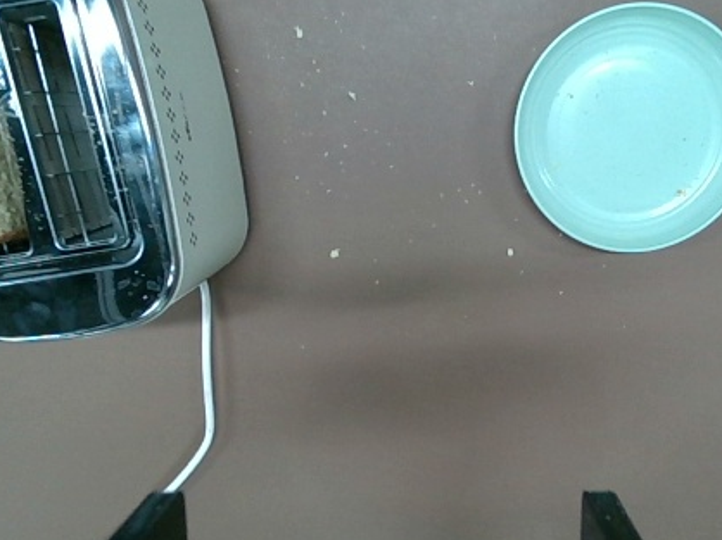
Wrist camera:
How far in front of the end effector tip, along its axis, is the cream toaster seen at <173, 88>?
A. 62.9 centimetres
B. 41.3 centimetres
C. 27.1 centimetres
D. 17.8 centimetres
C.
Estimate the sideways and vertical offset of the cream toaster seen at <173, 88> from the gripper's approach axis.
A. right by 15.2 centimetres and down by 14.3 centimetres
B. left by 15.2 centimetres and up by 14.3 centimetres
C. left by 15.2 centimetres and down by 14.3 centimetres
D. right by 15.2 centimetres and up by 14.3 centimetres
B.
